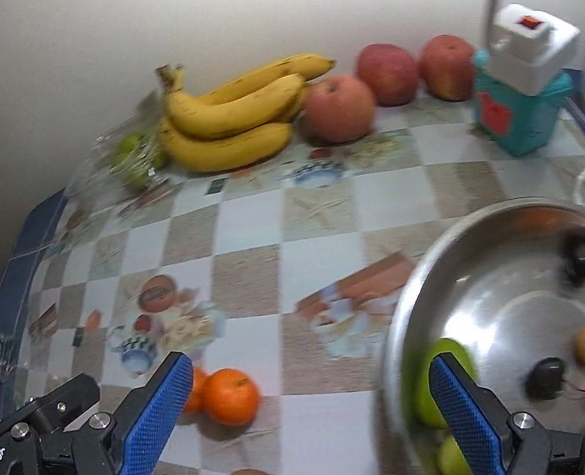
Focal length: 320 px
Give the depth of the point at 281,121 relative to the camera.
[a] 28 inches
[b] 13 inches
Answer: [b]
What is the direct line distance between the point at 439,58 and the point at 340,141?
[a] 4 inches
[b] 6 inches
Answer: [b]
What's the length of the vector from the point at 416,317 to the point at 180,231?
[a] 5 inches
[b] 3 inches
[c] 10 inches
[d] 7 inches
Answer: [c]
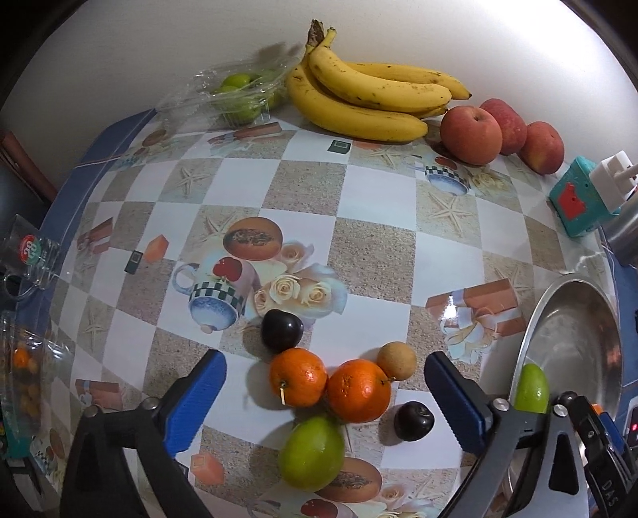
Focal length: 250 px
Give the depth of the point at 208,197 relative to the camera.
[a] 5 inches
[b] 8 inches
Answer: [b]
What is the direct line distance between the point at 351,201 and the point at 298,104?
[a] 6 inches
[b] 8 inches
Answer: [a]
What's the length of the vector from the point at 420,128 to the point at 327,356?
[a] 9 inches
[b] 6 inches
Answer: [a]
